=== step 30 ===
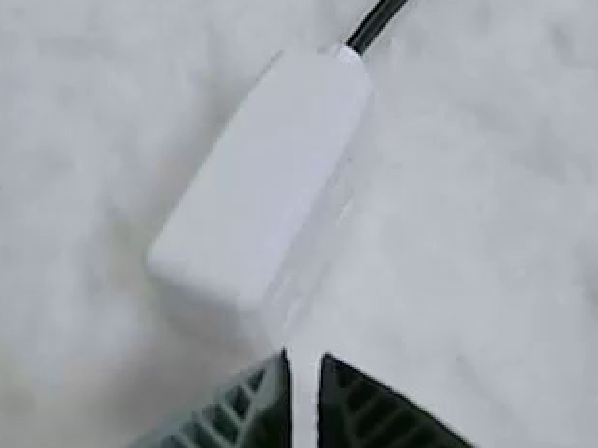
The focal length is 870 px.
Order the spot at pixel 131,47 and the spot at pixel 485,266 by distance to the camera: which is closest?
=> the spot at pixel 485,266
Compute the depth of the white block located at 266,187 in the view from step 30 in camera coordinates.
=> about 13.7cm
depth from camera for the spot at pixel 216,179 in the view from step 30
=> about 14.0cm
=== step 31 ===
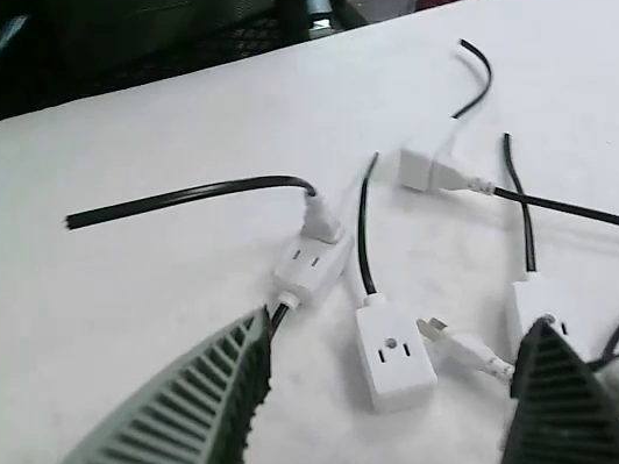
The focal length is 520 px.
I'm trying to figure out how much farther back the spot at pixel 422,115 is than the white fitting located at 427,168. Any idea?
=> about 7.5cm
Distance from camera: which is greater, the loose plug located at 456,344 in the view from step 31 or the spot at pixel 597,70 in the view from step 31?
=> the spot at pixel 597,70 in the view from step 31
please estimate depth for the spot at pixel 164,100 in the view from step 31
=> about 46.6cm
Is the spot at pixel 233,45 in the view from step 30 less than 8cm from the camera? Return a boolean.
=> false
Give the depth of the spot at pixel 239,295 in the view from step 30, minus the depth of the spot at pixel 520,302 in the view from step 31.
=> -13.6cm
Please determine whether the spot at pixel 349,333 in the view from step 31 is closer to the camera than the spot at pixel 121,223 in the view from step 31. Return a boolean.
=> true
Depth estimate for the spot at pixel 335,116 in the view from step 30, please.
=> about 14.0cm
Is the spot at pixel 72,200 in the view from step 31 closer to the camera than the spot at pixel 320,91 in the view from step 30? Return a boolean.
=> false
